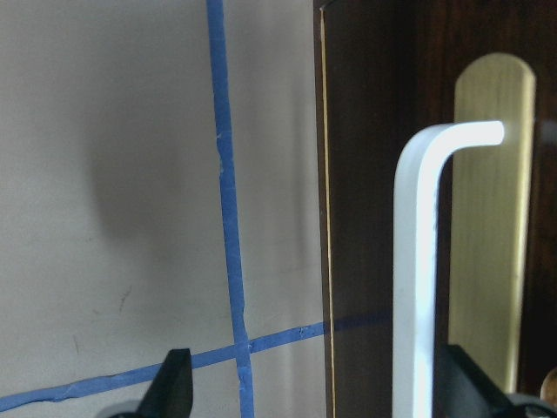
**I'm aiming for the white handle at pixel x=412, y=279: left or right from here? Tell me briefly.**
To grasp the white handle at pixel x=412, y=279, the jaws have to slide right.

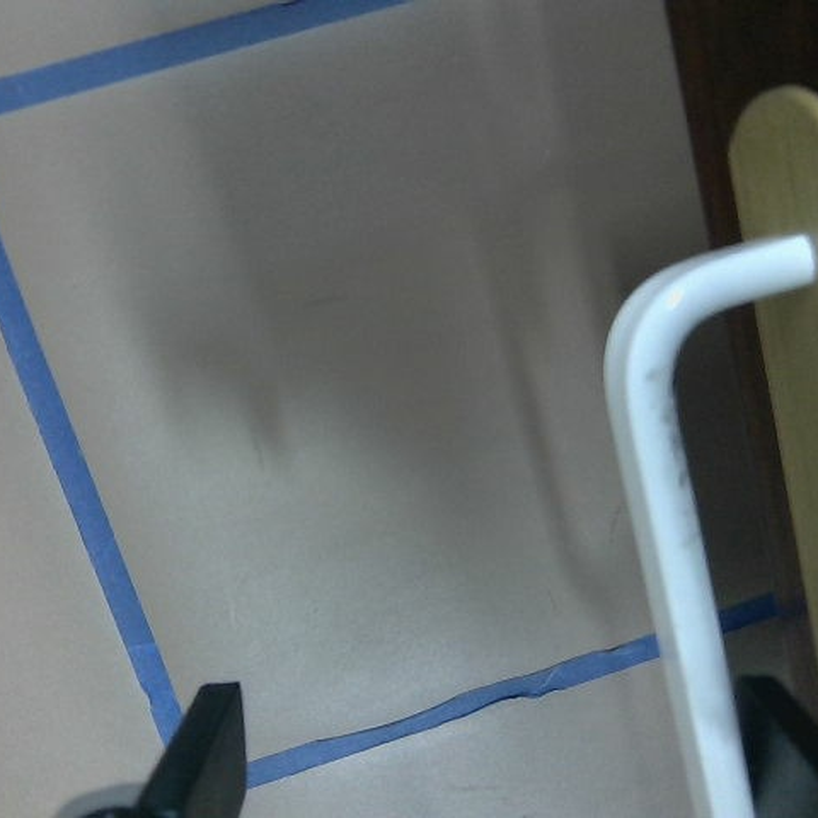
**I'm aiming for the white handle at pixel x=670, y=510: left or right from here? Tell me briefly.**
To grasp the white handle at pixel x=670, y=510, the jaws have to slide right.

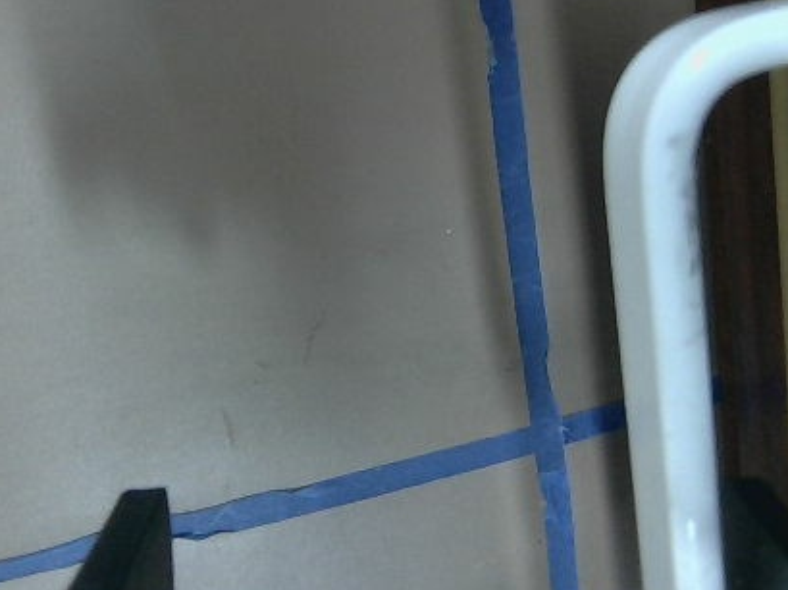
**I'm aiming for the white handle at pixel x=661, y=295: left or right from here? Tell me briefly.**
To grasp the white handle at pixel x=661, y=295, the jaws have to slide right.

